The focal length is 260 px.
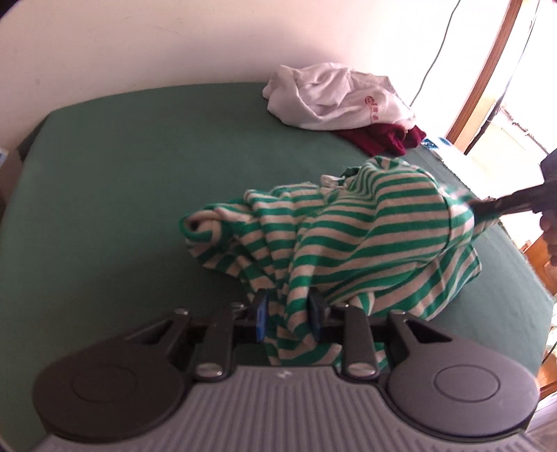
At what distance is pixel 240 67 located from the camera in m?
0.48

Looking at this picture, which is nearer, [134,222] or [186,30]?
[134,222]

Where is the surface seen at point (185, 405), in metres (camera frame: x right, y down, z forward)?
(-0.024, 0.040, 0.047)

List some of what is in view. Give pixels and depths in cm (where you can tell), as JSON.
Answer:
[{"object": "striped shirt", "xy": [351, 239]}, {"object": "white garment", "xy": [334, 97], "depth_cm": 38.9}, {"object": "dark red garment", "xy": [379, 138], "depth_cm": 41.7}, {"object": "green bed sheet", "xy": [132, 180], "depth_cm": 24.0}]

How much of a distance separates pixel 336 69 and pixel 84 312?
0.51m

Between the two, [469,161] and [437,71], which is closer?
[437,71]

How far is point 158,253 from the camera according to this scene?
0.20 metres

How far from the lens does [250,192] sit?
193 mm

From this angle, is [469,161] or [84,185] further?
[469,161]

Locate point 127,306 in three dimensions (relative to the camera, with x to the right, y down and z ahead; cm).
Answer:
(-11.7, 5.5, 15.9)

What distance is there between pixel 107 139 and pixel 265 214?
0.28m

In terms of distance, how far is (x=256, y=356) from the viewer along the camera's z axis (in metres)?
0.16

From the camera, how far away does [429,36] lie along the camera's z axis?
23.96 inches

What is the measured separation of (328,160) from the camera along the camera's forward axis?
1.167 ft

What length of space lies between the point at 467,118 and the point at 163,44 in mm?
1466

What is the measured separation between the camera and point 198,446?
35mm

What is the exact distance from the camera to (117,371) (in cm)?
5.0

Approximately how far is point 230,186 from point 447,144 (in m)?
1.21
